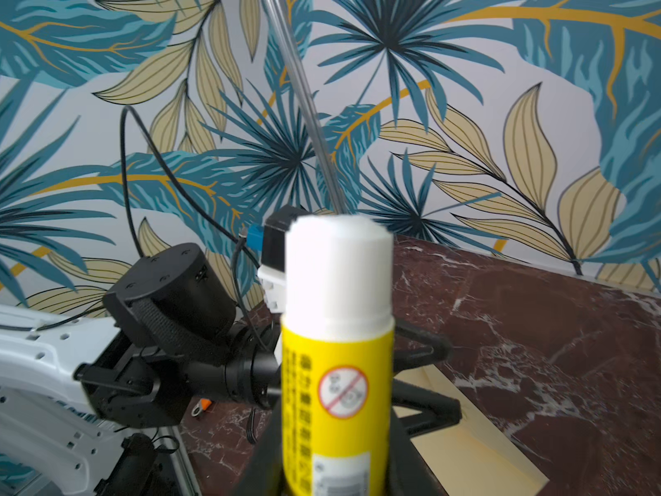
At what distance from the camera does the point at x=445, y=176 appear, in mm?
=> I'd estimate 665 mm.
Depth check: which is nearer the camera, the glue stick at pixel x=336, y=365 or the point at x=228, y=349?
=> The glue stick at pixel x=336, y=365.
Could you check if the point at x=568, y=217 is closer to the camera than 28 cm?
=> no
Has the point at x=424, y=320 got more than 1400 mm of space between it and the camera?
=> no
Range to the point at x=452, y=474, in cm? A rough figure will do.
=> Approximately 38 cm.
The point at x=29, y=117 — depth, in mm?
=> 491 mm.
